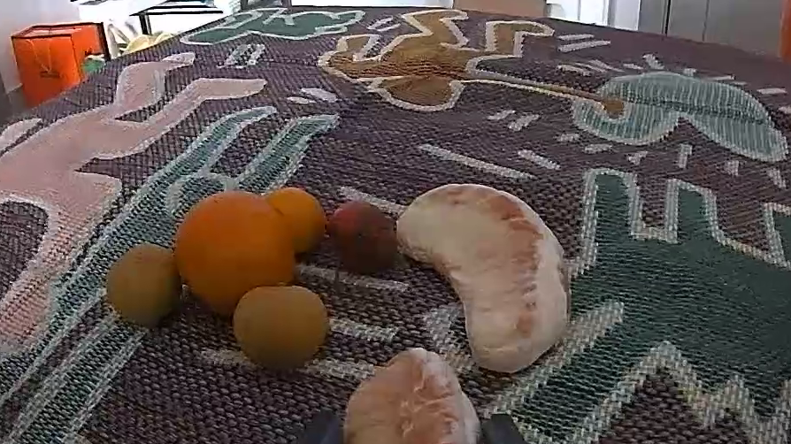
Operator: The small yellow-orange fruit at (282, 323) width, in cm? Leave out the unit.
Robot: 2.8
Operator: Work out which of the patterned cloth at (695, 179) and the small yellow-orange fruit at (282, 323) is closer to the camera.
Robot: small yellow-orange fruit
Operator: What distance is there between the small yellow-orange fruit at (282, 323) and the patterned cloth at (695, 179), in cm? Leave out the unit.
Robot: 19.2
